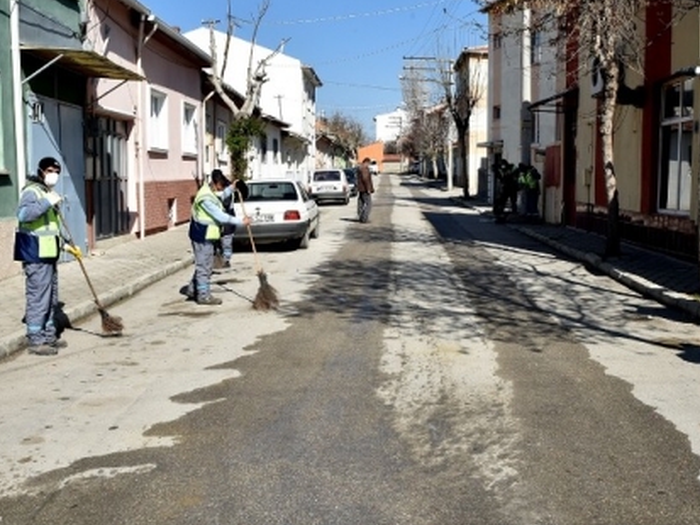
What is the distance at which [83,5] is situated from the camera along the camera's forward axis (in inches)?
589

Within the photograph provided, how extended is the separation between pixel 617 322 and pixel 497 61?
2887cm

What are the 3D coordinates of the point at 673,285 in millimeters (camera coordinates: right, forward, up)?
(4389, 10911, -318)

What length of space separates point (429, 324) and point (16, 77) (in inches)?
278

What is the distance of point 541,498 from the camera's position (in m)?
4.06

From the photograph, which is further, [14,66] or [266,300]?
[14,66]

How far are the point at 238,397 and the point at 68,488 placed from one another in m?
1.76

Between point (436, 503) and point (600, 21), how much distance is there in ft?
35.2

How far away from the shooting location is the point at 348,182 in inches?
1562

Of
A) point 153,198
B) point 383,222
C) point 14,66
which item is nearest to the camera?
point 14,66

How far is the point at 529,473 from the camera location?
440cm

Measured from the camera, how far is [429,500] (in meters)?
4.10

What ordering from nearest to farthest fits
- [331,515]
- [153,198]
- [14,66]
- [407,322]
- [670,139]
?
1. [331,515]
2. [407,322]
3. [14,66]
4. [670,139]
5. [153,198]

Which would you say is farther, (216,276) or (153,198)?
(153,198)

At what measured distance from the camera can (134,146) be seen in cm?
1829

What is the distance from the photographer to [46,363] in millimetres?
7508

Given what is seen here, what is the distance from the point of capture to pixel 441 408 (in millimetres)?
5642

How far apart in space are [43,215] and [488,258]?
934cm

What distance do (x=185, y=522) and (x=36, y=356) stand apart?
170 inches

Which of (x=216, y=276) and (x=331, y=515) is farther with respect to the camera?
(x=216, y=276)

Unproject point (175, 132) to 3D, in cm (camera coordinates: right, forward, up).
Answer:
(-443, 2181, 334)

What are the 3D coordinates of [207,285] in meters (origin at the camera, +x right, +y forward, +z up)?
(-1.74, 10.57, -0.28)

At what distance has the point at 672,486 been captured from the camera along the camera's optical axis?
418cm
